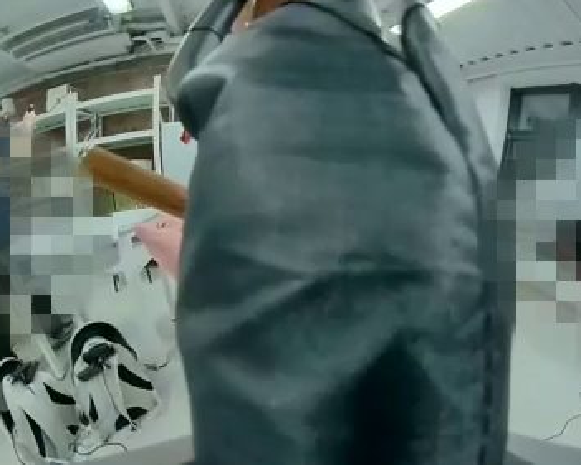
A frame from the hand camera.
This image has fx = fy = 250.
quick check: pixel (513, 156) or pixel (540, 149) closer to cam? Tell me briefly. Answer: Pixel (540, 149), it seems.
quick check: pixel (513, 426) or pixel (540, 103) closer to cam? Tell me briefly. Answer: Pixel (513, 426), it seems.
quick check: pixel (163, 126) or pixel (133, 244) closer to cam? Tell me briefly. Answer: Pixel (133, 244), it seems.
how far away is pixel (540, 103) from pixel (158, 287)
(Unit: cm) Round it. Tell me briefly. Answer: ~473 centimeters
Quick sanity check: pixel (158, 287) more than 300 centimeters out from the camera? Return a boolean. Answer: False
